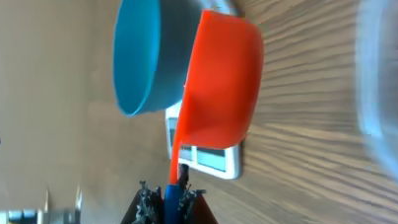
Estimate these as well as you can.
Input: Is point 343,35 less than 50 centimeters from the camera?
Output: Yes.
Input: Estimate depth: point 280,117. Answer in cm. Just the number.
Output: 30.4
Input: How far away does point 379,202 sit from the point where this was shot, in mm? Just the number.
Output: 224
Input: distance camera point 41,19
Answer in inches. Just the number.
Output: 38.6
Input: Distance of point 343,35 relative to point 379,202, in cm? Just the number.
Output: 12.1
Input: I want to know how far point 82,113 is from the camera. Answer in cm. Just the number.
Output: 111.1
